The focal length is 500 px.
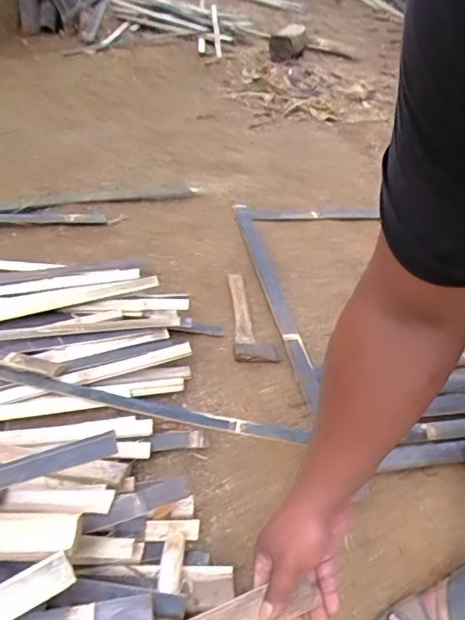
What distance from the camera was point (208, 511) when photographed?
2.356 feet

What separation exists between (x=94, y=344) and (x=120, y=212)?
526 millimetres

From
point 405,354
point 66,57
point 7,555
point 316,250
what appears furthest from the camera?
point 66,57

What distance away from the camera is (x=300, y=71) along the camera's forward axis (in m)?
2.15

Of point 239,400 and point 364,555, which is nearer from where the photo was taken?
point 364,555

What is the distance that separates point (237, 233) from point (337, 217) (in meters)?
0.28

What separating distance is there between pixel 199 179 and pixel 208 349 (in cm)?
71.5

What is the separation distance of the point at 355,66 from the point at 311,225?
1.44 metres

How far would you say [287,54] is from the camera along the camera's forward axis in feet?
7.49

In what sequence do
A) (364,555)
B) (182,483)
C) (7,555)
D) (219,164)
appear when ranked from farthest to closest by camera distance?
1. (219,164)
2. (364,555)
3. (182,483)
4. (7,555)

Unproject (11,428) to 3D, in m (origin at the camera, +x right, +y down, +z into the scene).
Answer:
(-0.340, 0.183, 0.770)

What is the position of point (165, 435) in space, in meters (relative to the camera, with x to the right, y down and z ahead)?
(-0.102, 0.193, 0.759)

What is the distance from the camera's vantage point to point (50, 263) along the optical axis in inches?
45.60

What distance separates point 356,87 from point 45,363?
5.822 ft

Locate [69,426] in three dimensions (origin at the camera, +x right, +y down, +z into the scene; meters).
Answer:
(-0.254, 0.182, 0.776)

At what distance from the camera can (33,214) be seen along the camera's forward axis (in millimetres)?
1302

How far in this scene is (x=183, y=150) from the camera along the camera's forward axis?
64.13 inches

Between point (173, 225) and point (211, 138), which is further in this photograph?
point (211, 138)

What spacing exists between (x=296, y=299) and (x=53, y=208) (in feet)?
2.27

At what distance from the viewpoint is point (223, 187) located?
4.808ft

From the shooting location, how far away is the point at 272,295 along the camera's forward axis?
1112mm

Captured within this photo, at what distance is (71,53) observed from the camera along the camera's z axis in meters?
2.51

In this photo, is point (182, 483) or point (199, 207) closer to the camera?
point (182, 483)
